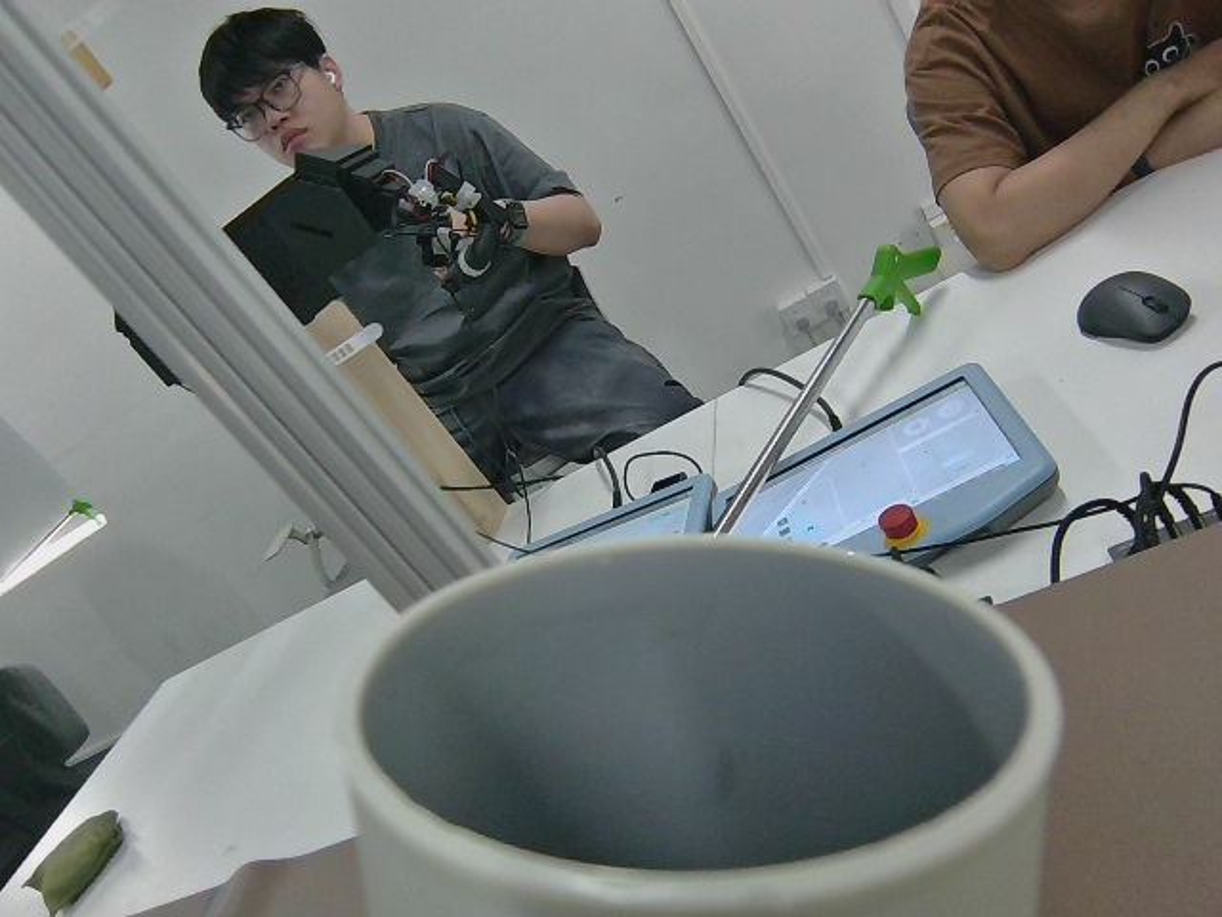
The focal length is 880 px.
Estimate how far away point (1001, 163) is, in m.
1.03
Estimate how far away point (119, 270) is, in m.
0.42
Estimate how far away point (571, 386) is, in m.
1.43
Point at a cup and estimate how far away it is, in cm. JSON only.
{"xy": [690, 725], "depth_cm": 14.8}
